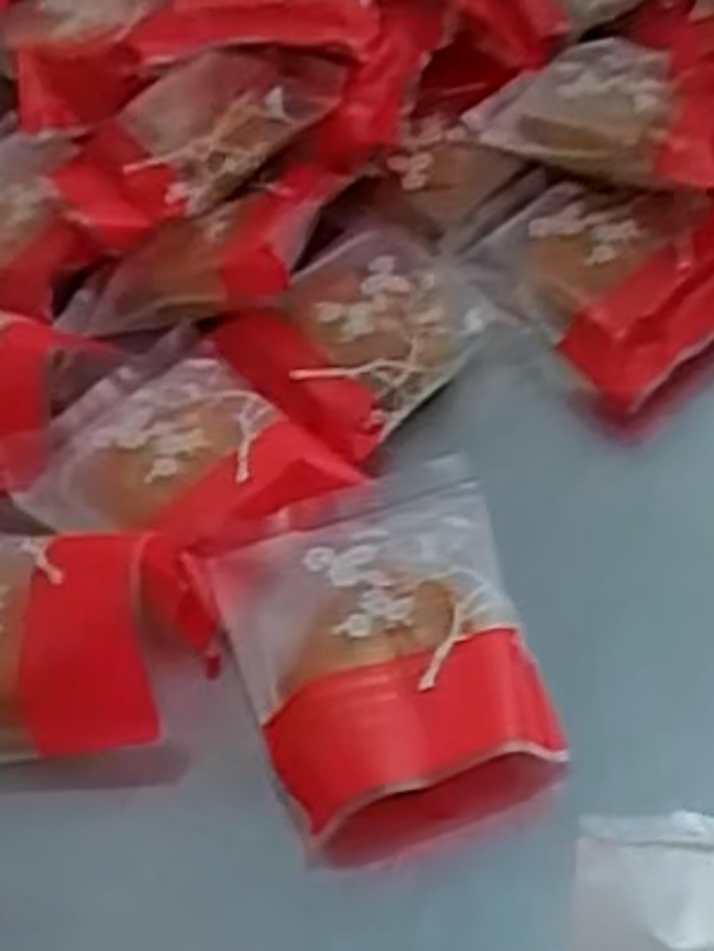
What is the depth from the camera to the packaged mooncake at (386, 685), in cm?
48.6
